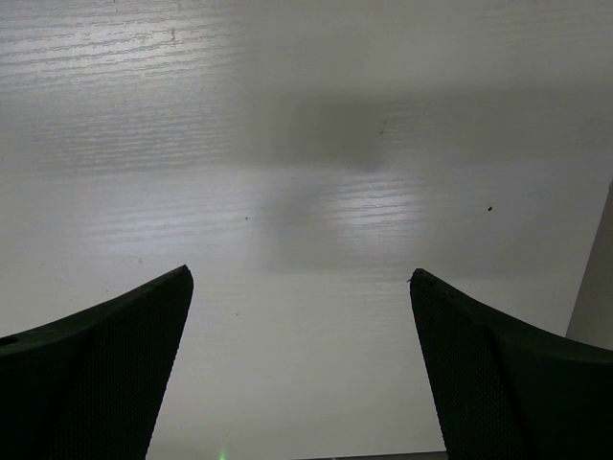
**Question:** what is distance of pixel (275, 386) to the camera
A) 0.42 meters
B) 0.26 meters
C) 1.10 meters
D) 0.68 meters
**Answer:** B

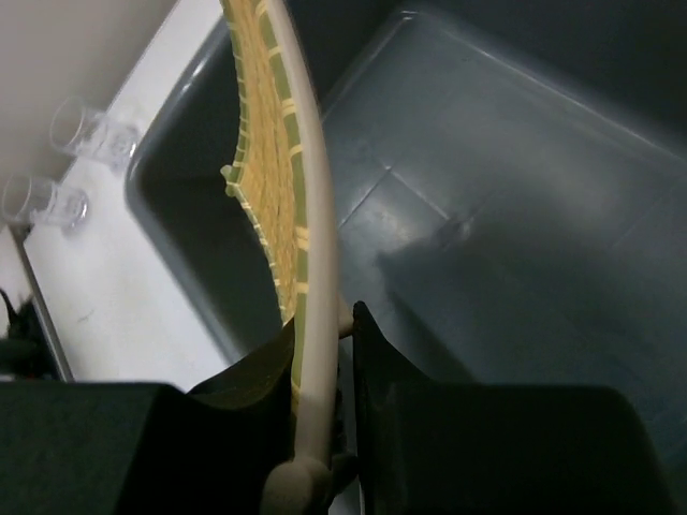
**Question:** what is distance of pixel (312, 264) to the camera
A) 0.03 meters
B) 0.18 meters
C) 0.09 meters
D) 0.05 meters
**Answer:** C

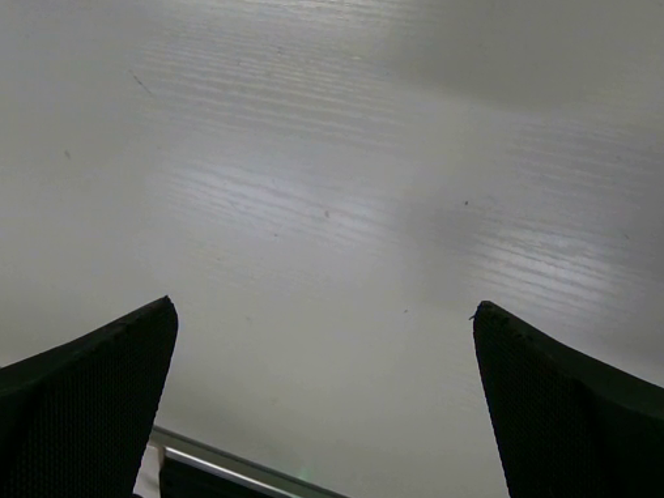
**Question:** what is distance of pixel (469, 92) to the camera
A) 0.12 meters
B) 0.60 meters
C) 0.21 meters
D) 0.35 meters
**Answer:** C

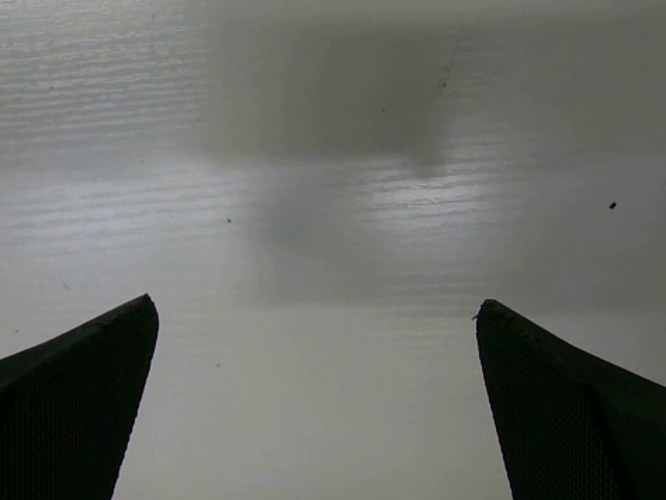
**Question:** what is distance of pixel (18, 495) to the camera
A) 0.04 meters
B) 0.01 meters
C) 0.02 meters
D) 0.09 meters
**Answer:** D

